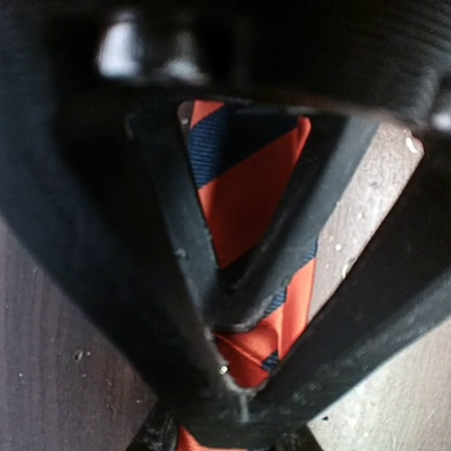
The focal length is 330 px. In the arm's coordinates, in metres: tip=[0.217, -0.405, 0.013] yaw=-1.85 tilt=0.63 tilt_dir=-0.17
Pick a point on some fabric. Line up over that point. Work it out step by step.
Fabric: at (243, 156)
Spot straight below the gripper: (225, 404)
Error right in the image ≈ 0.007 m
Error up in the image ≈ 0.081 m
Image right, in the arm's axes = (cos(yaw), sin(yaw)) = (cos(-1.85), sin(-1.85)) = (-0.276, -0.961)
Image up, in the arm's axes = (-sin(yaw), cos(yaw)) = (0.961, -0.276)
Move = error right × image right + error up × image up = 0.007 × (-0.276, -0.961) + 0.081 × (0.961, -0.276) = (0.076, -0.029) m
New position = tip + move = (0.217, -0.405) + (0.076, -0.029) = (0.293, -0.434) m
Length of the move = √(0.076² + (-0.029)²) = 0.081 m
Lined up before moving (within 0.02 m)? 0.081 ≥ 0.02, so no
